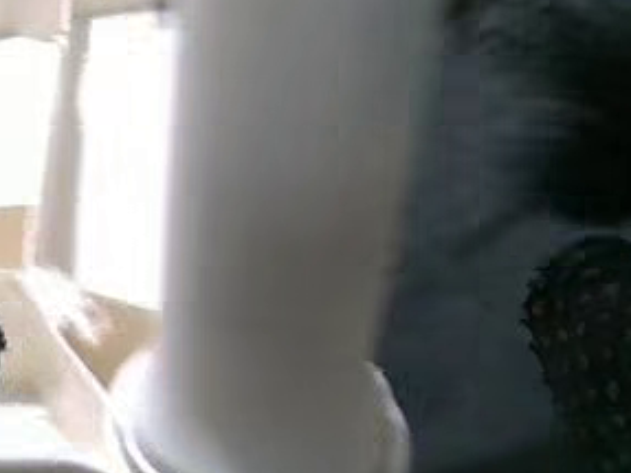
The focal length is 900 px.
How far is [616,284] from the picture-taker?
9.2cm

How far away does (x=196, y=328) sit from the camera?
148 mm

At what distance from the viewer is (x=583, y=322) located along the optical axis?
94 millimetres

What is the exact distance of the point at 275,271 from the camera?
13.8 cm

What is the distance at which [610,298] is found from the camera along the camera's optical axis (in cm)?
9.2

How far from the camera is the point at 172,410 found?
15.9 cm

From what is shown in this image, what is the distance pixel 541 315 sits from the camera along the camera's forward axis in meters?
0.105

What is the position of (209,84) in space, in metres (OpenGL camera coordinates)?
(-0.015, 0.022, -0.128)

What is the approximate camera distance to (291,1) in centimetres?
12.1

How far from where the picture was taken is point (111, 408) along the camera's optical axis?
0.567 ft
